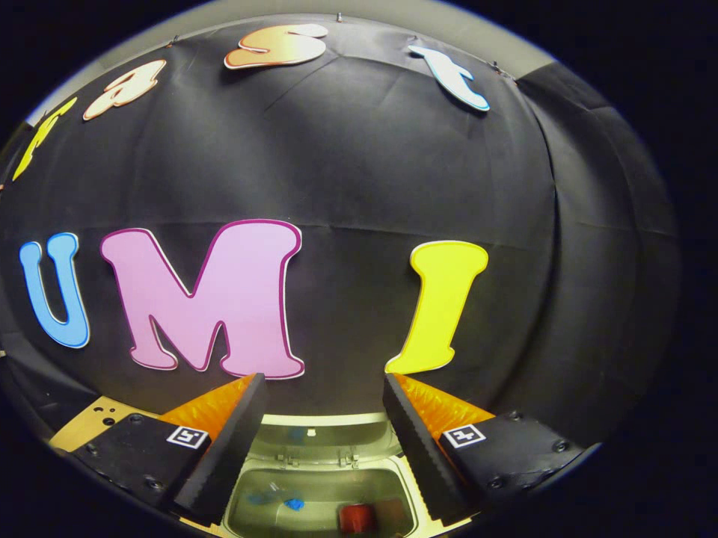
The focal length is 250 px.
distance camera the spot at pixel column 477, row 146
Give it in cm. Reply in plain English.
The spot at pixel column 477, row 146 is at a depth of 36.0cm.
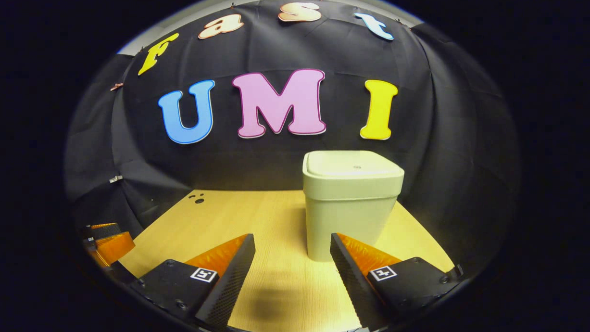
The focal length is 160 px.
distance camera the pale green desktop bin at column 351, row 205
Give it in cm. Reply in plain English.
The pale green desktop bin at column 351, row 205 is at a depth of 25.0cm.
